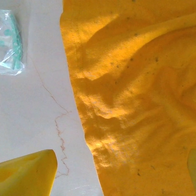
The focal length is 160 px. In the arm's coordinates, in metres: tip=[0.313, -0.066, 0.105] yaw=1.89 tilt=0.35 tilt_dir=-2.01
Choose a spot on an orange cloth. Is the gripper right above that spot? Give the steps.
Orange cloth: pixel (159, 90)
Where the gripper would land: (142, 113)
Gap right in the picture ≈ 0.017 m
Gap up in the picture ≈ 0.027 m
Picture right, in the arm's axes = (cos(yaw), sin(yaw)) = (cos(1.89), sin(1.89)) = (-0.314, 0.949)
Picture up, in the arm's axes = (-sin(yaw), cos(yaw)) = (-0.949, -0.314)
Move = gap right * picture right + gap up * picture up = 0.017 * (-0.314, 0.949) + 0.027 * (-0.949, -0.314) = (-0.031, 0.008) m
Target = tip + move = (0.313, -0.066) + (-0.031, 0.008) = (0.282, -0.058) m
Length of the move = sqrt((-0.031)^2 + 0.008^2) = 0.032 m
Lined up (within 0.02 m)? 0.032 >= 0.02, so no
